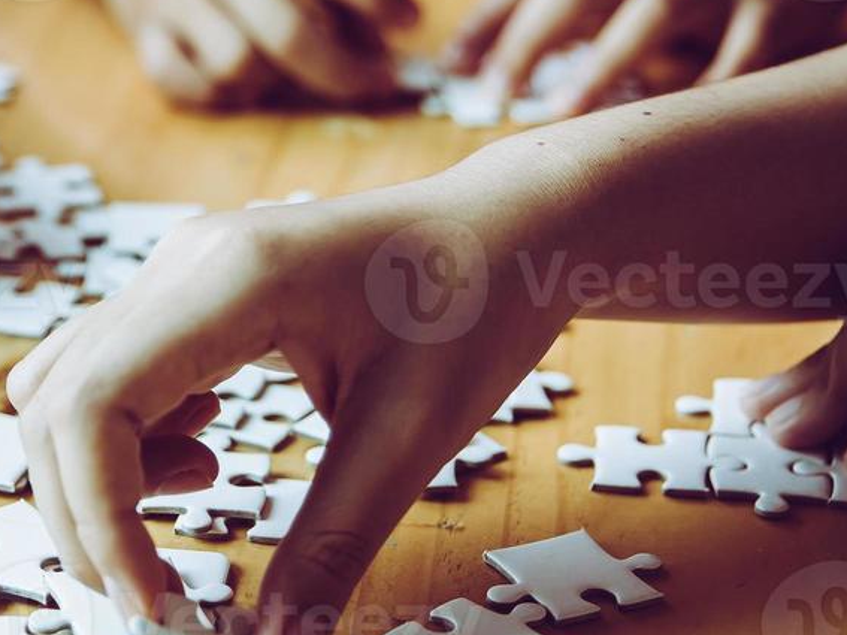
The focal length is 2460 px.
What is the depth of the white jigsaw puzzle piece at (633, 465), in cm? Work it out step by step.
Edges: (557, 456), (709, 463)
Physical span ≈ 3.1 cm
Span in the image = √((709 − 557)² + (463 − 456)²) = 152 px
Depth = focal length × physical span ÷ span in the image = 2460 × 3.1 ÷ 152 = 50.2 cm
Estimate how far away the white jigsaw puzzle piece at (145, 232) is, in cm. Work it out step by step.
Edges: (77, 213), (199, 216)
Physical span ≈ 3.0 cm
Span in the image = √((199 − 77)² + (216 − 213)²) = 122 px
Depth = focal length × physical span ÷ span in the image = 2460 × 3.0 ÷ 122 = 60.5 cm
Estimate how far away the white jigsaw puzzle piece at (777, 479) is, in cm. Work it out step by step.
Edges: (707, 443), (830, 496)
Physical span ≈ 2.7 cm
Span in the image = √((830 − 707)² + (496 − 443)²) = 134 px
Depth = focal length × physical span ÷ span in the image = 2460 × 2.7 ÷ 134 = 49.6 cm
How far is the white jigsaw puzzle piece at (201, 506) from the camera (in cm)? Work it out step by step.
Edges: (141, 502), (266, 502)
Physical span ≈ 2.5 cm
Span in the image = 266 − 141 = 125 px
Depth = focal length × physical span ÷ span in the image = 2460 × 2.5 ÷ 125 = 49.2 cm
